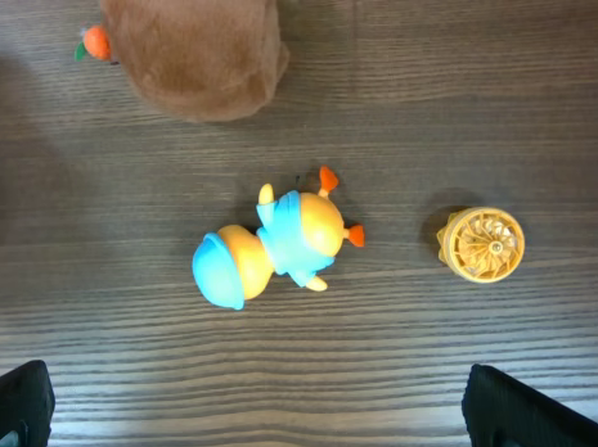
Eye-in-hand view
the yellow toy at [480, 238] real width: 5 centimeters.
